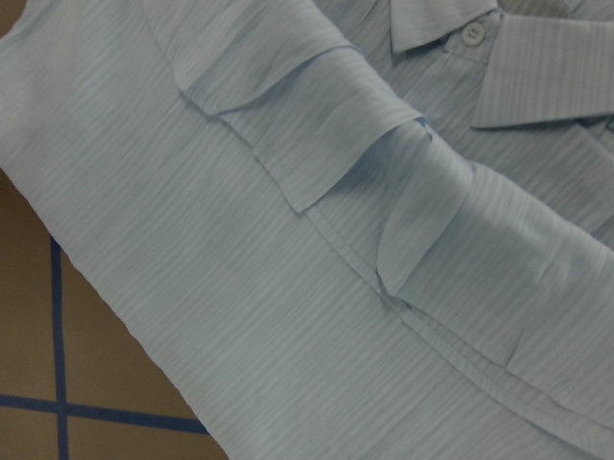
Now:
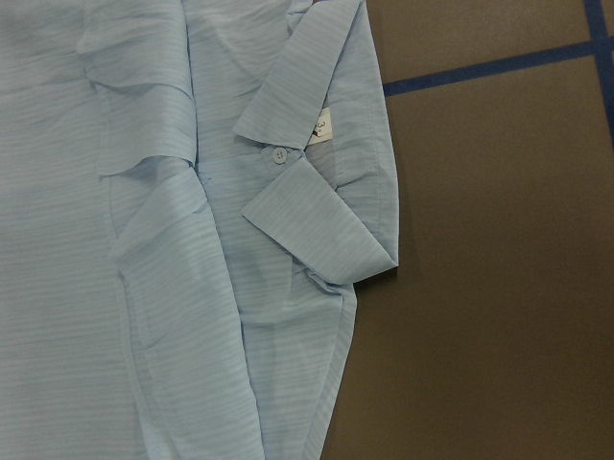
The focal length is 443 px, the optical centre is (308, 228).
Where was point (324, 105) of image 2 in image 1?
out of view
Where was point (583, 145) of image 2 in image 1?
out of view
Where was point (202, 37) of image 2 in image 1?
out of view
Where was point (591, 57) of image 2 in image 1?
out of view
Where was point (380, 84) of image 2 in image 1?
out of view
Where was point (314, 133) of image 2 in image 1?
out of view
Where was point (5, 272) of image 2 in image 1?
out of view
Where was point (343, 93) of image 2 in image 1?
out of view
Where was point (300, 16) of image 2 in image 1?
out of view
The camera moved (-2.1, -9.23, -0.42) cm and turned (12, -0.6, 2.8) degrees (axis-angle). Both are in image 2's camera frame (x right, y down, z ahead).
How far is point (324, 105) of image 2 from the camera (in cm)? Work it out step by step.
Match in image 1: out of view, so can't triangulate
Depth ≈ 32.8 cm
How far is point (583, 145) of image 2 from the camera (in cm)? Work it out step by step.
Match in image 1: out of view, so can't triangulate
Depth ≈ 27.6 cm
